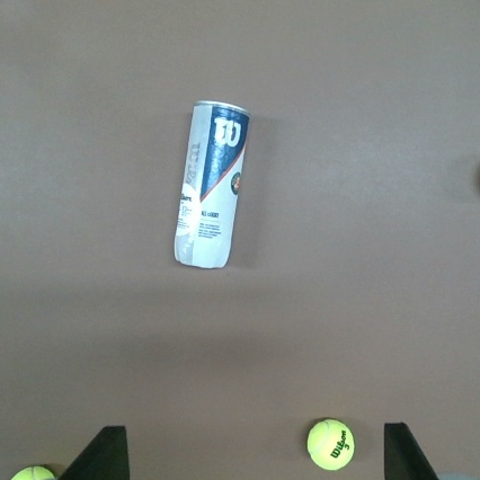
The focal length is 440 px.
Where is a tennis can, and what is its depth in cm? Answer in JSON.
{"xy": [211, 186], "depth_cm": 55.6}
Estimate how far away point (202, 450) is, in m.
0.677
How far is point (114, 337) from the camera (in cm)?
65.6
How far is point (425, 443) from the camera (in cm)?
66.0
